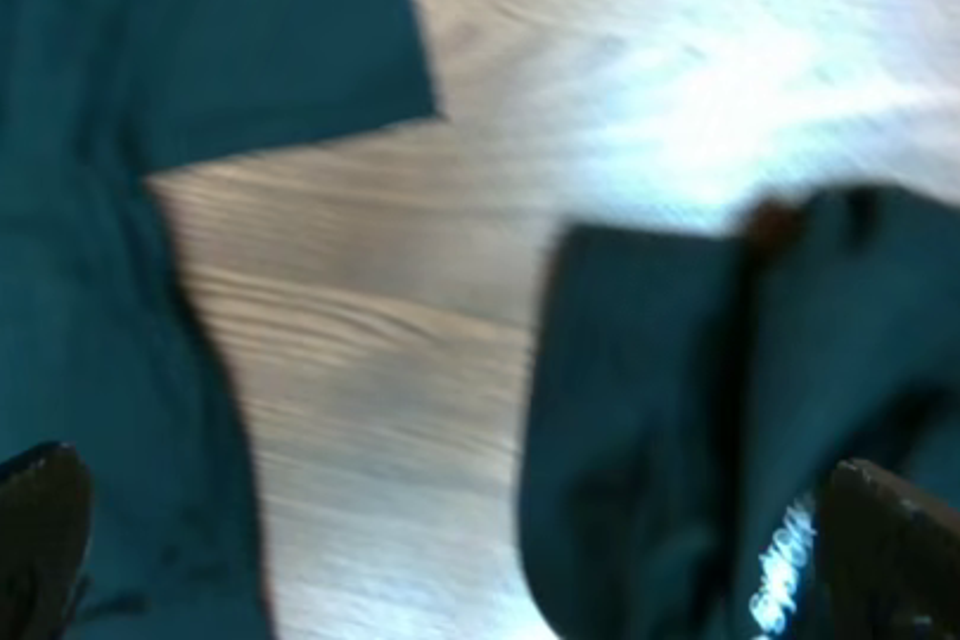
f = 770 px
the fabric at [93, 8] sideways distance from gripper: 0.15 meters left
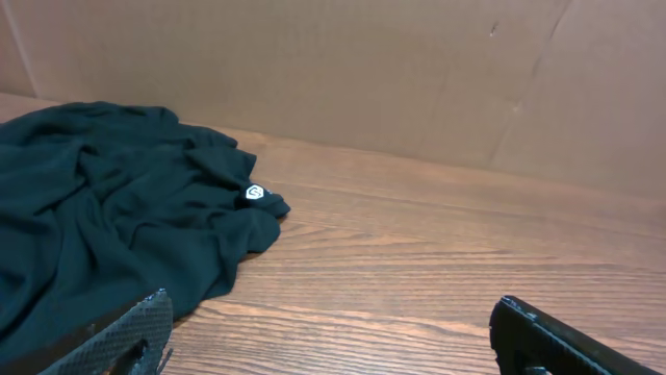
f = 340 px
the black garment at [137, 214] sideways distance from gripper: 0.19 meters left
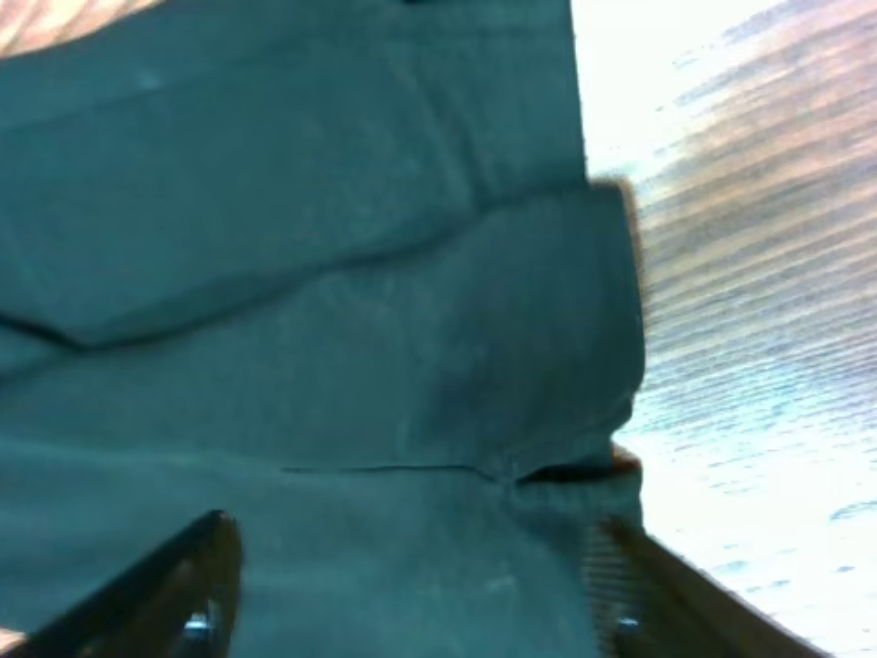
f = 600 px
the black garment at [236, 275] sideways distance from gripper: 0.06 meters left
